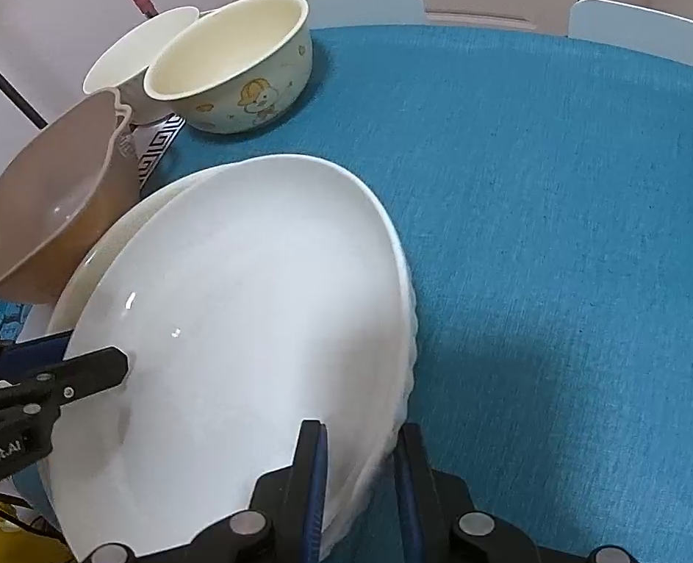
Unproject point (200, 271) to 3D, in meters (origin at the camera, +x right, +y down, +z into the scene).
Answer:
(-0.061, -0.005, 0.183)

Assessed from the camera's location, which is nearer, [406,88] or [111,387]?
[111,387]

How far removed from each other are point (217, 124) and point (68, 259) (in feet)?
0.322

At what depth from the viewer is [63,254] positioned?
18.1 centimetres

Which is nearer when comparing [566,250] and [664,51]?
[566,250]

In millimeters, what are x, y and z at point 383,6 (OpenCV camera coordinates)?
(21, -166, 236)

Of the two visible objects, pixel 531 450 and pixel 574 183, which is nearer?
pixel 531 450

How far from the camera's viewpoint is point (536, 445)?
123mm

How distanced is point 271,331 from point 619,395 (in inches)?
4.89

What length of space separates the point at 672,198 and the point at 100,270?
0.803 feet

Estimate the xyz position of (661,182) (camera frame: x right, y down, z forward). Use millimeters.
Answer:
(130, -44, 151)

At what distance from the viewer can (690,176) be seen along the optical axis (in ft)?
0.486

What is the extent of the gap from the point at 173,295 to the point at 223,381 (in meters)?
0.047

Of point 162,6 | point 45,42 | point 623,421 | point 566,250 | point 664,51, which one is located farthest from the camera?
point 162,6

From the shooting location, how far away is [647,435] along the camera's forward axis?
113 mm

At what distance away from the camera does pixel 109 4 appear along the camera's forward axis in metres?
0.554

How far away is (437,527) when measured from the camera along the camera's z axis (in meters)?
0.072

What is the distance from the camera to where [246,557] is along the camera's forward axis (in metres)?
0.066

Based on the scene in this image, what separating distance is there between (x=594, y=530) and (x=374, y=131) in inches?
7.21

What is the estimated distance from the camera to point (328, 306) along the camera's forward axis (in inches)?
6.05

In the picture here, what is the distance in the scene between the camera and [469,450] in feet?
0.420

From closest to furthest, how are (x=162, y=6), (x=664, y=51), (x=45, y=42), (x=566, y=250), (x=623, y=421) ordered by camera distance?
1. (x=623, y=421)
2. (x=566, y=250)
3. (x=664, y=51)
4. (x=45, y=42)
5. (x=162, y=6)

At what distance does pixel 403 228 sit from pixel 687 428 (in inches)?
5.01
